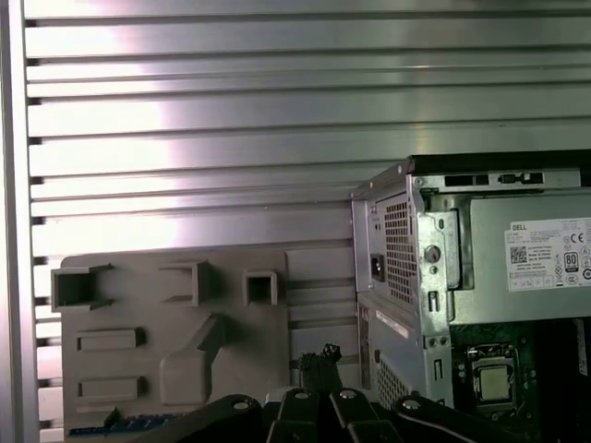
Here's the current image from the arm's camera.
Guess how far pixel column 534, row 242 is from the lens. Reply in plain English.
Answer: It's roughly 22.3 cm from the lens.
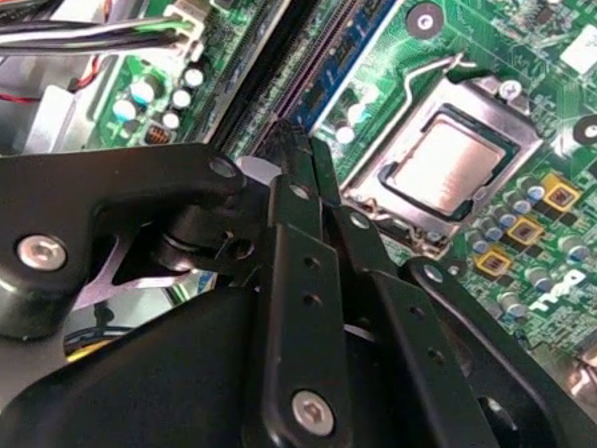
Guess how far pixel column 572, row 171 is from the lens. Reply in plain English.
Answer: It's roughly 20.5 cm from the lens.
